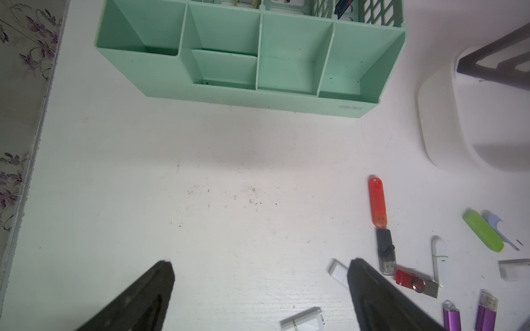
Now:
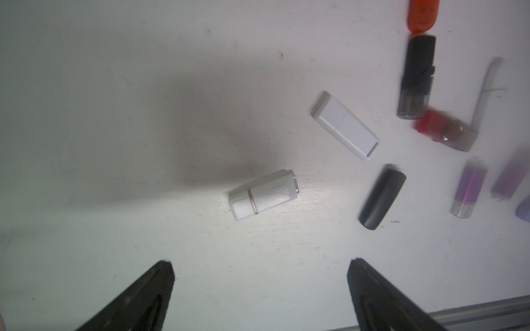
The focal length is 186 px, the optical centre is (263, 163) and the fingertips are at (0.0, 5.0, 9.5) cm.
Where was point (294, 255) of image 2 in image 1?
out of view
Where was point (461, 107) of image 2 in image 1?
[423, 267]
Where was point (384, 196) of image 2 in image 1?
out of view
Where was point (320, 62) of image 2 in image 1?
[329, 243]
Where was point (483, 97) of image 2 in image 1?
[434, 260]
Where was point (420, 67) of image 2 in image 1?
[386, 245]
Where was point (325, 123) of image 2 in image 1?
[336, 278]
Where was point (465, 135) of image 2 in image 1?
[429, 287]
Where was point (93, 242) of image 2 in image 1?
out of view
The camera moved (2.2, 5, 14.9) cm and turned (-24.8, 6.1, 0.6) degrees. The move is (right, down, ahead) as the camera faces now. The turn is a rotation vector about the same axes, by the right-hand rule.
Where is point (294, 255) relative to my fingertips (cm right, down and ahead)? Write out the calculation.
Match in image 1: out of view, so can't triangulate
Depth by eye ≈ 16.5 cm
Right of the camera ≈ 2.8 cm
Down from the camera ≈ 7.6 cm
Offset = (right, down, depth) − fingertips = (2.8, 7.6, 16.5) − (0.0, 5.0, 9.5) = (2.8, 2.6, 7.0) cm
If I closed now, would that point be between the fingertips? no
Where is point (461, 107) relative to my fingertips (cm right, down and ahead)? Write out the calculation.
Match in image 1: (423, 267)
Lens distortion: small
Without the rotation = (423, 267) rotated by (24.8, -6.1, -0.6) degrees = (376, 172)
Shift in x = 376 − 461 = -85 px
Pixels from centre = 376 − 263 = 113 px
Depth = (focal length × move right − pixels from centre × move ahead) ÷ shift = (186 × 2.2 − 113 × 14.9) ÷ (-85) = (409.2 − 1683.7) ÷ (-85) = -1274.5 ÷ (-85) = 15.0 cm
Right of the camera ≈ 16.1 cm
Down from the camera ≈ -4.2 cm
Offset = (right, down, depth) − fingertips = (16.1, -4.2, 15.0) − (0.0, 5.0, 9.5) = (16.1, -9.2, 5.5) cm
If I closed now, would that point be between the fingertips? no
